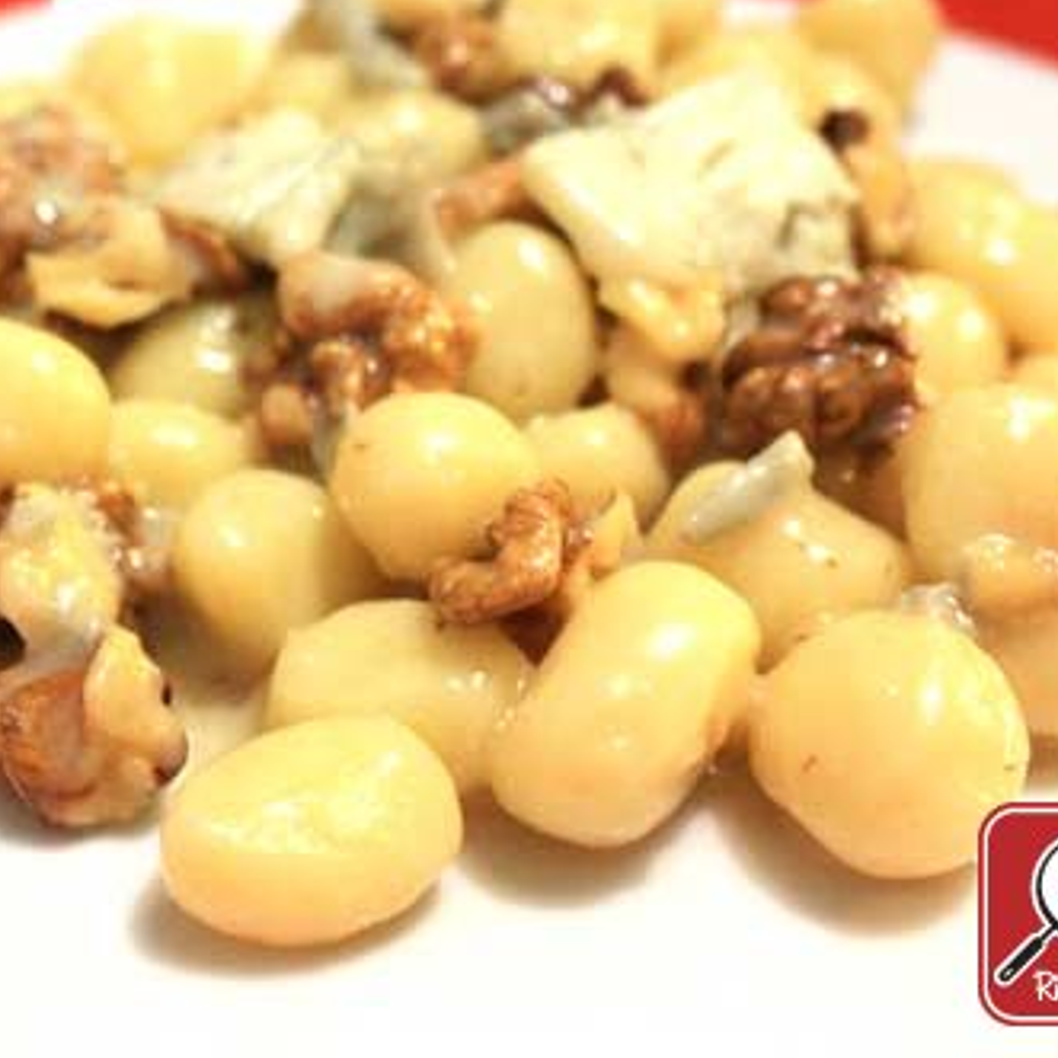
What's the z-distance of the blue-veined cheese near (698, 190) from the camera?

approx. 29.2 centimetres

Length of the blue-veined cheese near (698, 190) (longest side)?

approx. 3.0 centimetres

